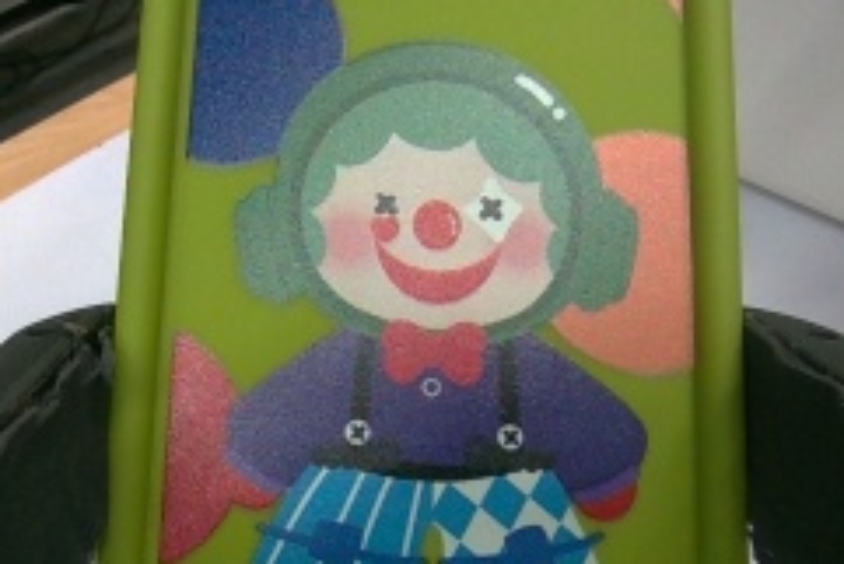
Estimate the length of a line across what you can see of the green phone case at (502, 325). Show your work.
Real size ≈ 6.8 cm
Endpoints: (120, 325), (737, 325)
Size in the image = 737 - 120 = 617 px
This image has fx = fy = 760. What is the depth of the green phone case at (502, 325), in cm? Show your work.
Distance from the camera = focal length · real size / size in the image = 760 · 6.8 / 617 = 8.4 cm
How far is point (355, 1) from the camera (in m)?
0.09
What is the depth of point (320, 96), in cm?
9.0
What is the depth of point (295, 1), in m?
0.09
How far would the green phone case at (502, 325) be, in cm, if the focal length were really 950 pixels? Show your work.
Distance from the camera = focal length · real size / size in the image = 950 · 6.8 / 617 = 10.5 cm
